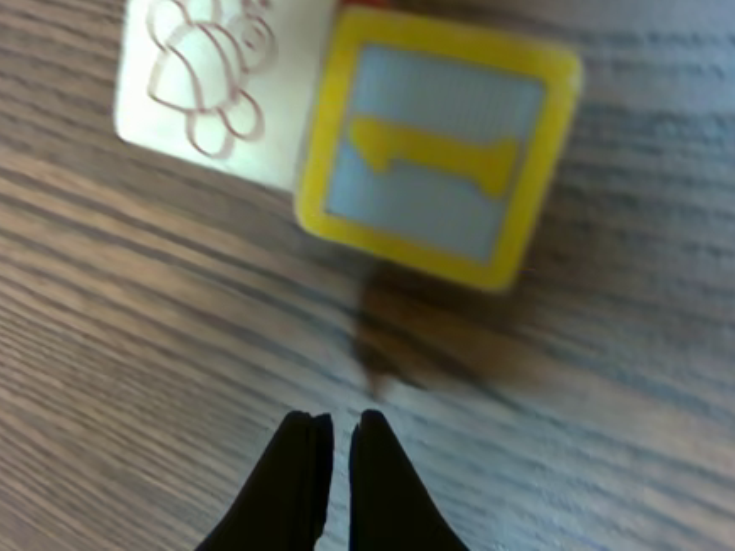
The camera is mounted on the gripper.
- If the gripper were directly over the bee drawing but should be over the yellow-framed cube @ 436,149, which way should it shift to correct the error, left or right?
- Right.
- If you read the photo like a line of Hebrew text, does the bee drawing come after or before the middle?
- After.
